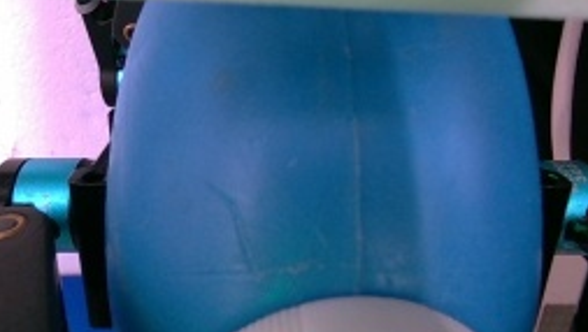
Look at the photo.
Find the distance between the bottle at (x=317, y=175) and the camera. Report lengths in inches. 2.5 in
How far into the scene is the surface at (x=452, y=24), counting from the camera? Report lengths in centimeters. 6.8 cm
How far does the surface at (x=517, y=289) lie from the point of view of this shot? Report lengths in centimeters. 7.2 cm
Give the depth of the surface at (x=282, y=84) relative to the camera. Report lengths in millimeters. 65 mm
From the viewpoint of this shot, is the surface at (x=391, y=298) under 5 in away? Yes
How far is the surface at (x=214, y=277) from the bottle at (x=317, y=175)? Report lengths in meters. 0.018 m
